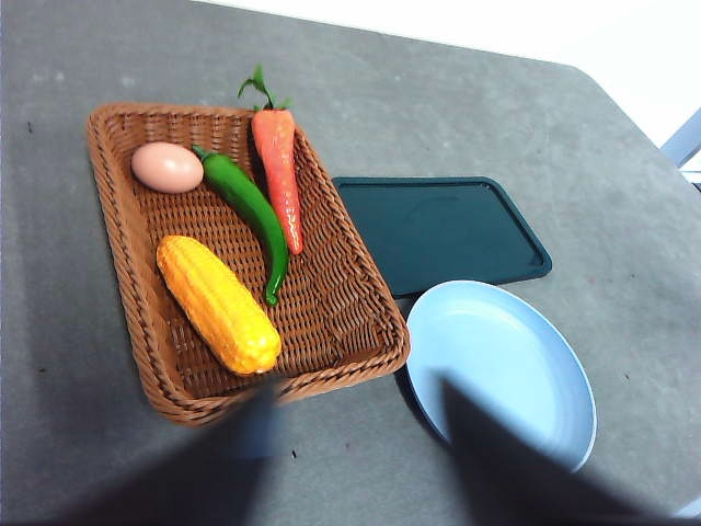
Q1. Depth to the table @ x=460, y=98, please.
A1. About 0.832 m.

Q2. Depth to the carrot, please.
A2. About 0.468 m.

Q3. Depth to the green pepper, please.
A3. About 0.452 m.

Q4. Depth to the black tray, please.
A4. About 0.590 m.

